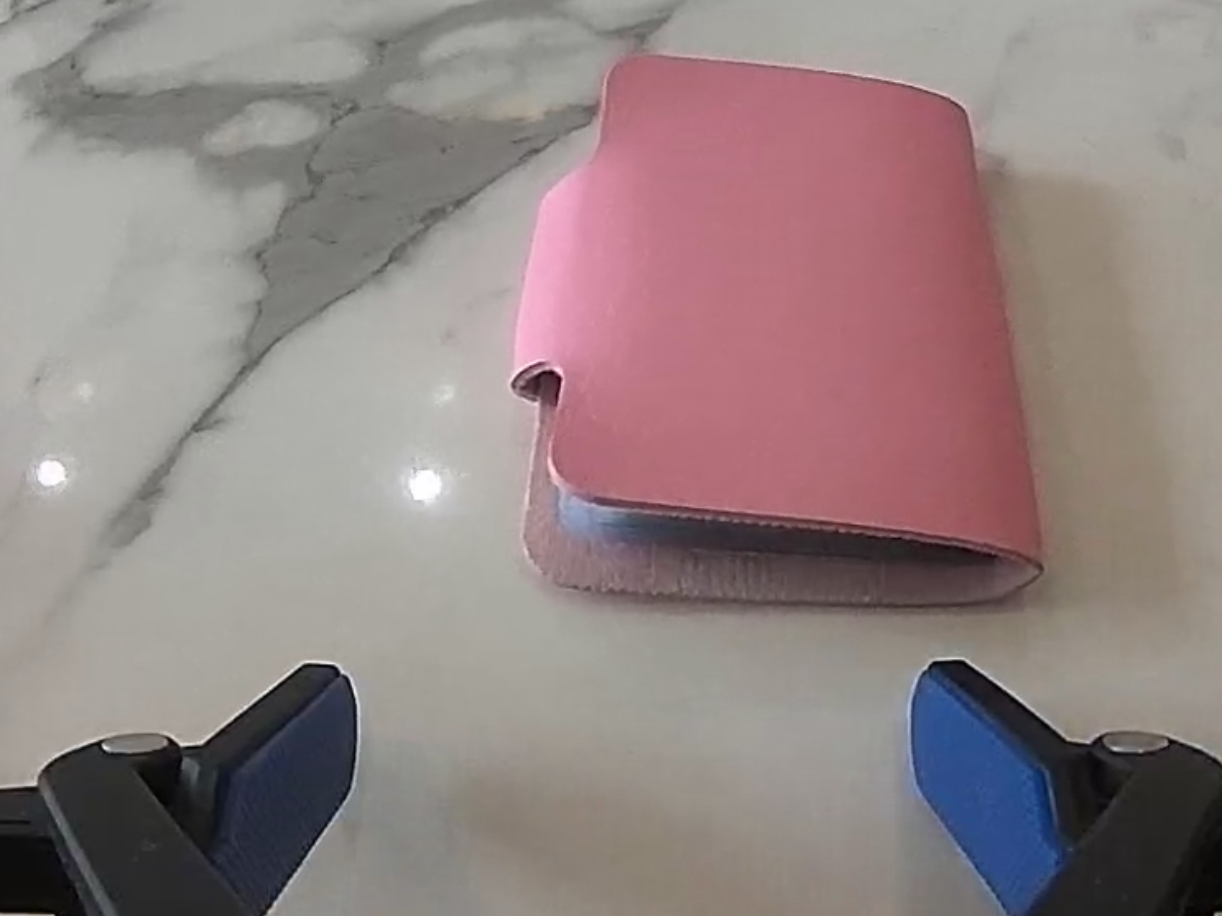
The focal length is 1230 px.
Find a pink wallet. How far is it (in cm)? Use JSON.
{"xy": [767, 369], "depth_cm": 17.5}
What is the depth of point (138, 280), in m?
0.231
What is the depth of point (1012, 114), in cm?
24.4
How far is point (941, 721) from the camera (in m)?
0.136
